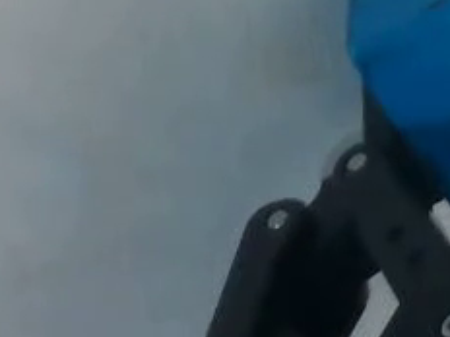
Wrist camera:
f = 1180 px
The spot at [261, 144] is 0 mm above the tabletop.
